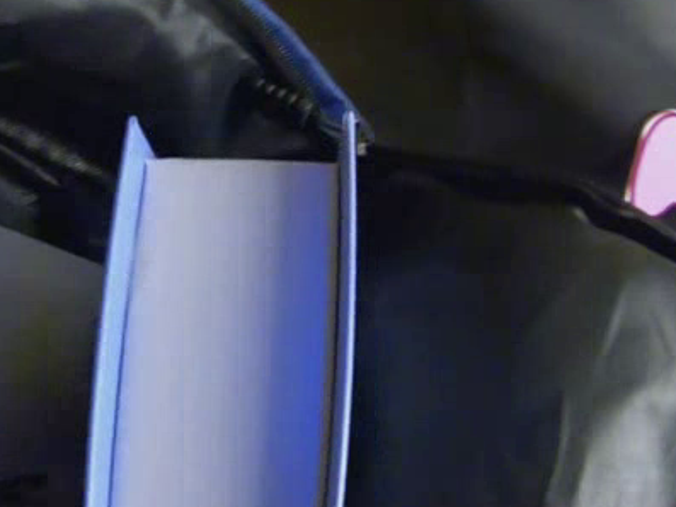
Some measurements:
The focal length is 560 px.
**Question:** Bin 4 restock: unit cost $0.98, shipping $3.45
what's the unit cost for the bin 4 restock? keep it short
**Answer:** $0.98 per unit

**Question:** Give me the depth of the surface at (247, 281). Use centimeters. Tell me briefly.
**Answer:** Roughly 10.0 centimeters.

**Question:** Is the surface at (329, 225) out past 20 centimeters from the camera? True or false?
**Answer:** False

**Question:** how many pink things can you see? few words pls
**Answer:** Just one

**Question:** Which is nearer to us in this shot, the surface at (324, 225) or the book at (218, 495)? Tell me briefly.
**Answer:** The book at (218, 495), it seems.

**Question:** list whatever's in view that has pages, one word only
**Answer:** Book

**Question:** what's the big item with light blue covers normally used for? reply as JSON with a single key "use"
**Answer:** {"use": "reading"}

